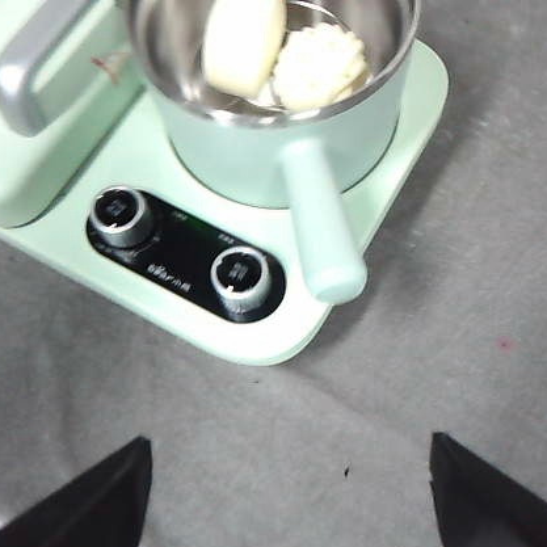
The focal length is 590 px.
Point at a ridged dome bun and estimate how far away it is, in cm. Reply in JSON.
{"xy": [318, 63], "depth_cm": 32.6}
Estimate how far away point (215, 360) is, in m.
0.394
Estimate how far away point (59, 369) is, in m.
0.395
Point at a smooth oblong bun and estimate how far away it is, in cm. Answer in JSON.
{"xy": [243, 43], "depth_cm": 32.3}
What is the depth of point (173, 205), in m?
0.373
